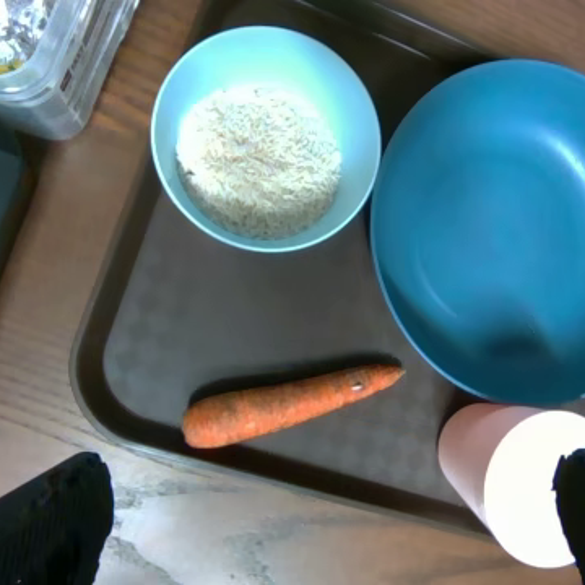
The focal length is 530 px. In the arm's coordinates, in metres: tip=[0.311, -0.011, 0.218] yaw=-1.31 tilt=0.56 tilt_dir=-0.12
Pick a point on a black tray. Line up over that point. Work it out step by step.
Black tray: at (213, 314)
Going straight down, the gripper lands at: (242, 371)
Offset right in the image ≈ -0.018 m
Offset up in the image ≈ 0.034 m
Image right, in the arm's axes = (cos(yaw), sin(yaw)) = (cos(-1.31), sin(-1.31)) = (0.258, -0.966)
Image up, in the arm's axes = (-sin(yaw), cos(yaw)) = (0.966, 0.258)
Move = offset right × image right + offset up × image up = -0.018 × (0.258, -0.966) + 0.034 × (0.966, 0.258) = (0.028, 0.026) m
New position = tip + move = (0.311, -0.011) + (0.028, 0.026) = (0.339, 0.015) m
Distance to move = √(0.028² + 0.026²) = 0.038 m
Lined up to begin with (within 0.02 m)? 0.038 ≥ 0.02, so no
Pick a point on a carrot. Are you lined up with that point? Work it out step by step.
Carrot: at (241, 415)
Going straight down, the gripper lands at: (242, 371)
Offset right in the image ≈ -0.003 m
Offset up in the image ≈ -0.021 m
Image right, in the arm's axes = (cos(yaw), sin(yaw)) = (cos(-1.31), sin(-1.31)) = (0.258, -0.966)
Image up, in the arm's axes = (-sin(yaw), cos(yaw)) = (0.966, 0.258)
Move = offset right × image right + offset up × image up = -0.003 × (0.258, -0.966) + (-0.021) × (0.966, 0.258) = (-0.021, -0.003) m
New position = tip + move = (0.311, -0.011) + (-0.021, -0.003) = (0.290, -0.014) m
Distance to move = √((-0.021)² + (-0.003)²) = 0.021 m
Lined up (within 0.02 m)? 0.021 ≥ 0.02, so no
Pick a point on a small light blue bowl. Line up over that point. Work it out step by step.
Small light blue bowl: at (252, 56)
Going straight down, the gripper lands at: (242, 371)
Offset right in the image ≈ -0.001 m
Offset up in the image ≈ 0.175 m
Image right, in the arm's axes = (cos(yaw), sin(yaw)) = (cos(-1.31), sin(-1.31)) = (0.258, -0.966)
Image up, in the arm's axes = (-sin(yaw), cos(yaw)) = (0.966, 0.258)
Move = offset right × image right + offset up × image up = -0.001 × (0.258, -0.966) + 0.175 × (0.966, 0.258) = (0.169, 0.046) m
New position = tip + move = (0.311, -0.011) + (0.169, 0.046) = (0.480, 0.035) m
Distance to move = √(0.169² + 0.046²) = 0.175 m
Lined up to begin with (within 0.02 m)? 0.175 ≥ 0.02, so no
